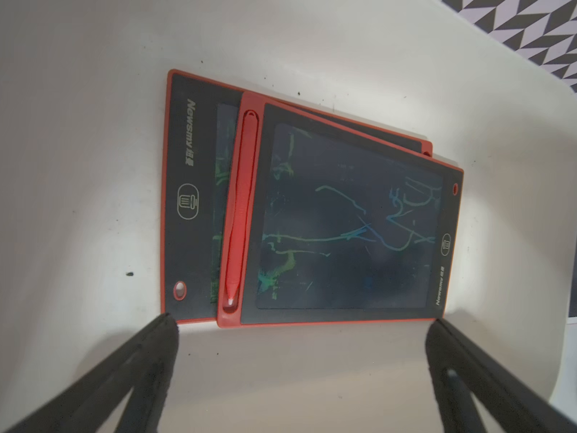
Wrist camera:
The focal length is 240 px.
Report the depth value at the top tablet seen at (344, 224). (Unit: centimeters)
about 20.1 cm
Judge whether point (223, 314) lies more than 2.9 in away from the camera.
yes
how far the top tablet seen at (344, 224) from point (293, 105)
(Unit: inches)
about 3.7 in
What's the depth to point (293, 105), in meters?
about 0.179 m
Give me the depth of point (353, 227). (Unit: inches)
about 8.1 in
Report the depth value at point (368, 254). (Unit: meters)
about 0.212 m
